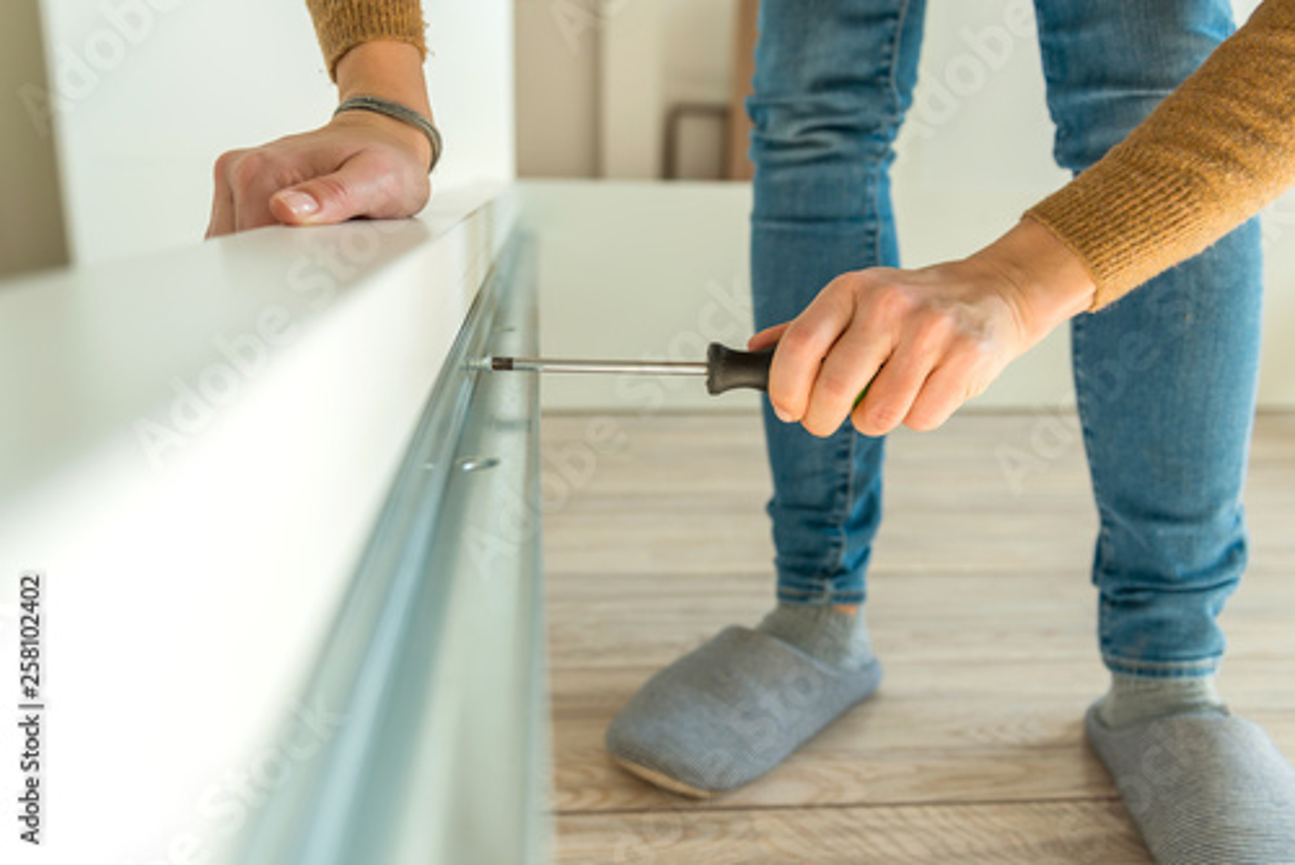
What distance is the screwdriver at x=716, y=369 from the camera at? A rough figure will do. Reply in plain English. The z-distance from the camera to the screwdriver at x=716, y=369 is 733 millimeters.
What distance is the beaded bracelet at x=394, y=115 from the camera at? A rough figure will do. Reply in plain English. The z-distance from the camera to the beaded bracelet at x=394, y=115 is 825 millimeters.
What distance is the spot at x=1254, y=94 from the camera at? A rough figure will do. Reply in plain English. The z-distance from the camera to the spot at x=1254, y=94 is 703 millimeters.
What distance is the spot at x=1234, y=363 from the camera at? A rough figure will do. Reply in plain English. The z-distance from the camera to the spot at x=1234, y=363 is 964 millimeters.
